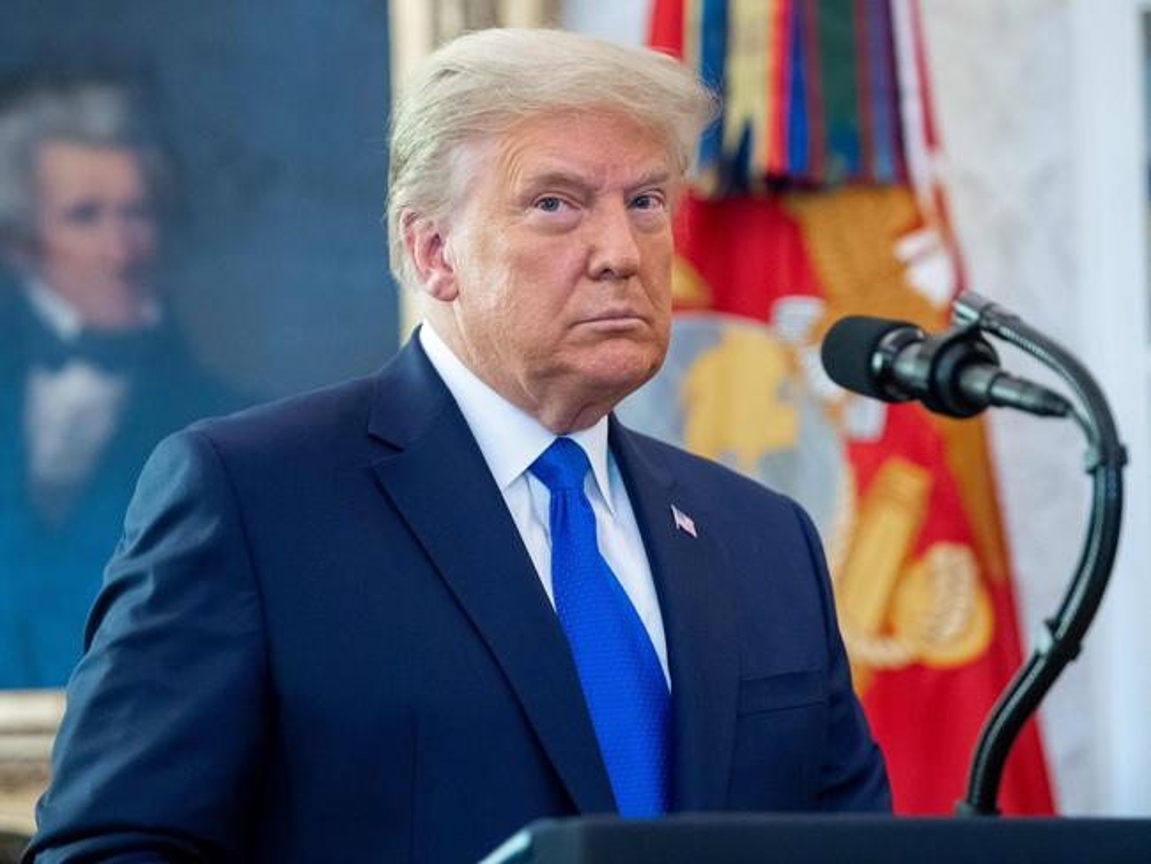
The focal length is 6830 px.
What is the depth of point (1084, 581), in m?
4.24
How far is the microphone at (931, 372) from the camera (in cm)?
427.0
